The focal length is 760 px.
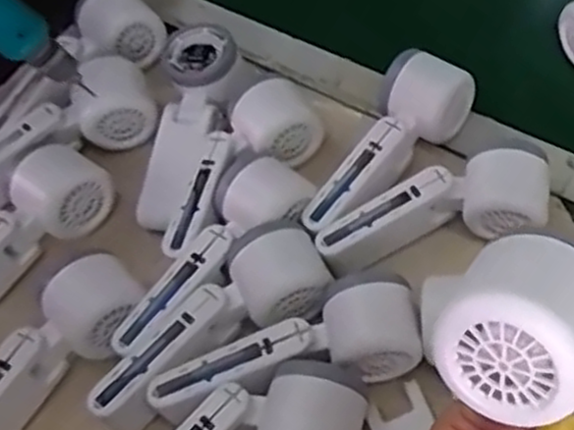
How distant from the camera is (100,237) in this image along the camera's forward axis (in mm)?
599

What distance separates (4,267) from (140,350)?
13.4 centimetres

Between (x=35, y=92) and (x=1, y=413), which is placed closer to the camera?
(x=1, y=413)

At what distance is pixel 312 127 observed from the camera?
0.58 metres

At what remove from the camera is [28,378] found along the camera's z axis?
49.8 cm

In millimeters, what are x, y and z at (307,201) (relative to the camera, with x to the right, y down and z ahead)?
(16, -9, 529)

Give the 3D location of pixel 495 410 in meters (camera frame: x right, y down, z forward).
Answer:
(0.076, 0.071, 0.264)

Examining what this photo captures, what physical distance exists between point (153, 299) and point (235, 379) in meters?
0.08

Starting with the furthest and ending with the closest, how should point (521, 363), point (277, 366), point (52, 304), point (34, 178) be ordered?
point (34, 178)
point (52, 304)
point (277, 366)
point (521, 363)

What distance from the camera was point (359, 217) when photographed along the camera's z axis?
51.5 cm

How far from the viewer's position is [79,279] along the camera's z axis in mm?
518

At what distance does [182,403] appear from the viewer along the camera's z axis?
0.46 meters

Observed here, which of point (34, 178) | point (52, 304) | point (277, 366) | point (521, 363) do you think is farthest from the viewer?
point (34, 178)

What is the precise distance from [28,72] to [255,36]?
184 mm

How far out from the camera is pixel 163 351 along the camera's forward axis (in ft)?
1.58

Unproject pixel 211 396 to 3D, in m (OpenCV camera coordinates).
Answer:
(-0.042, 0.107, 0.457)

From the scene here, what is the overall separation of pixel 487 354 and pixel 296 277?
0.25 metres

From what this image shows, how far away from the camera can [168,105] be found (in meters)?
0.60

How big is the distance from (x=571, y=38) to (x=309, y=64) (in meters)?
0.23

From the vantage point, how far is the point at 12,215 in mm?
555

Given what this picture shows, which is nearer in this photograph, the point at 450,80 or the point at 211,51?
the point at 450,80

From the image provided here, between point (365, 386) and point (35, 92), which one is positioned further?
point (35, 92)

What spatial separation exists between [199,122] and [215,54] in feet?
0.19
